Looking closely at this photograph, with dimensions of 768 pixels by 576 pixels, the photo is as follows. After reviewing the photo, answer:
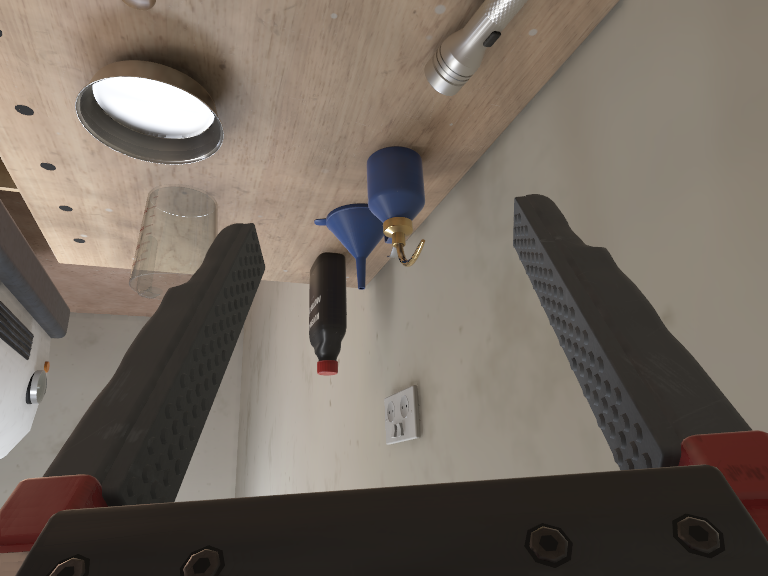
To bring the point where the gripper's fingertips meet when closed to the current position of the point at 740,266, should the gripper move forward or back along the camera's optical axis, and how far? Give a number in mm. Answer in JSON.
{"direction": "forward", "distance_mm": 202}

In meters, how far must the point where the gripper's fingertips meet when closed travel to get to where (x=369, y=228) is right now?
0.687

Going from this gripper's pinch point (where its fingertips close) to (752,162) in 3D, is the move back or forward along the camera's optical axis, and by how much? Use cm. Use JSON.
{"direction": "forward", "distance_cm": 19.9}

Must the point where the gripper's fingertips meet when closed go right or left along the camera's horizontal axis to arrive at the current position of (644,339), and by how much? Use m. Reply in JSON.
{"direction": "right", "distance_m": 0.047}

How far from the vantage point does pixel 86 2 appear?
47.6cm

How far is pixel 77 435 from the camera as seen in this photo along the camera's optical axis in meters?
0.090

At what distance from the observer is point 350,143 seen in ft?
2.264

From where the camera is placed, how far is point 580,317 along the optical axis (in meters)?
0.107

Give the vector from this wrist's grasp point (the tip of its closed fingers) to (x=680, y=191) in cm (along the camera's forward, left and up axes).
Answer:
(25.4, -23.9, 6.0)

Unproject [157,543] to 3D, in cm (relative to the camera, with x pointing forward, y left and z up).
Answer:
(5.9, 2.6, -2.9)

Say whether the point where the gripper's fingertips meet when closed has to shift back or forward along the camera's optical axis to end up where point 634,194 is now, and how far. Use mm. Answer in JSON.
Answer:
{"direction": "forward", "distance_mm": 299}

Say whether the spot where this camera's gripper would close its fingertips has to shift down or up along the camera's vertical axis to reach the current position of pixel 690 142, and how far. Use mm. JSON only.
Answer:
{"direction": "up", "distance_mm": 98}

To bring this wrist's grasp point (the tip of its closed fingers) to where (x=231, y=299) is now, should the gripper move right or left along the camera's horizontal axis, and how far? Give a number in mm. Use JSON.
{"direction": "left", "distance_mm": 41}

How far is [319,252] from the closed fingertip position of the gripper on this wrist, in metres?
0.854

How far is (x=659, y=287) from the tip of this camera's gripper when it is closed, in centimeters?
35.0

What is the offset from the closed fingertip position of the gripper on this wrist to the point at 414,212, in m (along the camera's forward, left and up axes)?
(0.527, -0.040, 0.083)

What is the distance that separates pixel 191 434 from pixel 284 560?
0.057 m

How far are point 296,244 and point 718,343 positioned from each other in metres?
0.729

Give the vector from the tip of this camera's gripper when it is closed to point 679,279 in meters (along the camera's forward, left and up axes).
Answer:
(0.248, -0.235, -0.011)

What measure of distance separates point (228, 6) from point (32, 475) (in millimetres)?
4074
